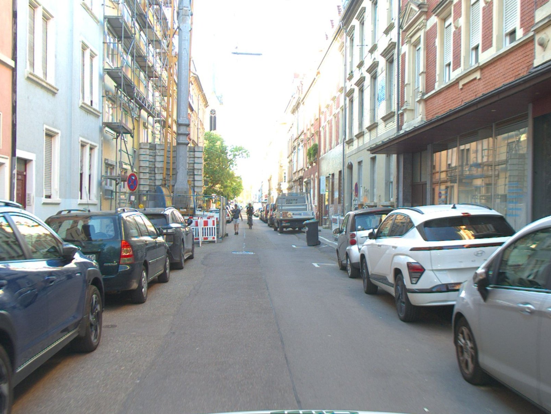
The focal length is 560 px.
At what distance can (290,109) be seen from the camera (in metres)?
76.3

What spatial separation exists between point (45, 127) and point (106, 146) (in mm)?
7071

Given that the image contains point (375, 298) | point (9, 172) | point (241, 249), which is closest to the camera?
point (375, 298)

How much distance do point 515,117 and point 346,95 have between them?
21315 mm

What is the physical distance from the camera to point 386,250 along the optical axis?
9.12m

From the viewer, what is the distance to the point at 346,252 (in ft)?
45.9

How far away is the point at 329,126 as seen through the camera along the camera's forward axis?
137 ft

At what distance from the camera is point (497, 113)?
1237 centimetres

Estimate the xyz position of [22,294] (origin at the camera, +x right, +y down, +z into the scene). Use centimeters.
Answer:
(-184, 60, 409)

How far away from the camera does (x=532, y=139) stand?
10749 millimetres

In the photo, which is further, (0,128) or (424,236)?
(0,128)

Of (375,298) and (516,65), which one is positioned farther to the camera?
(516,65)

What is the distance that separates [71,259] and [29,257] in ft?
3.23

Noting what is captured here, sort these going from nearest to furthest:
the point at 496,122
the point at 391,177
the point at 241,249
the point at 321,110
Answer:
the point at 496,122 < the point at 241,249 < the point at 391,177 < the point at 321,110

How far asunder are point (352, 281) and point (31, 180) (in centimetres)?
965

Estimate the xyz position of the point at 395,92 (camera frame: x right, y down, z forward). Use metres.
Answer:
(4.87, -4.40, 22.41)

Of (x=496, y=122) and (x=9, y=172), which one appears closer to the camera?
(x=496, y=122)

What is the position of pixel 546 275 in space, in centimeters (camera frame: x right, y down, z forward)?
(193, 46, 392)

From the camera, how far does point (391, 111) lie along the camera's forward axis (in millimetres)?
22461

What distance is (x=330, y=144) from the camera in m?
41.7

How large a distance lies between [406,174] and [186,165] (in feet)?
35.0

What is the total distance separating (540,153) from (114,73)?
17327 millimetres

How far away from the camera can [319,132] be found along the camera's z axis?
45684mm
